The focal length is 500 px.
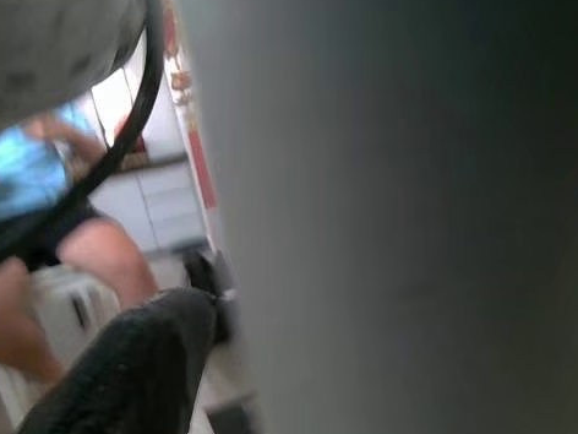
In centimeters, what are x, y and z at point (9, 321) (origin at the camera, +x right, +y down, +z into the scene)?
(-55.4, 20.8, 101.6)

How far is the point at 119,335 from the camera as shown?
75mm

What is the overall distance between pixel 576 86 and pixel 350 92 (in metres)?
0.024

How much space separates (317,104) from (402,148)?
0.036 ft

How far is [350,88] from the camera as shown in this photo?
0.056 metres

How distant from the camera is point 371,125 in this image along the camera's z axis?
5.7 cm

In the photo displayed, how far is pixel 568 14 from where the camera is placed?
0.159 ft

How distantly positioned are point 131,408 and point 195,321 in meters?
0.024

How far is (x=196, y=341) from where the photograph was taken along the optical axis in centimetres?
8.8

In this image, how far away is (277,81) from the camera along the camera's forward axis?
5.6 centimetres

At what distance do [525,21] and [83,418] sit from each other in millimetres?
69

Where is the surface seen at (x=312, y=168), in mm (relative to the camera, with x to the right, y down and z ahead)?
(3, -6, 60)

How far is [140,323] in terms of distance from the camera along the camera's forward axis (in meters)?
0.079

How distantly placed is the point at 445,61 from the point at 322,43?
1.4cm

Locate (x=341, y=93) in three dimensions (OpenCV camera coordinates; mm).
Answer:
(6, -14, 55)

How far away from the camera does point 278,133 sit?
0.060 m

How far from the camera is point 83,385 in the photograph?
66 millimetres

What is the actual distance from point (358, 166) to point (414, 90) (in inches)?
0.42
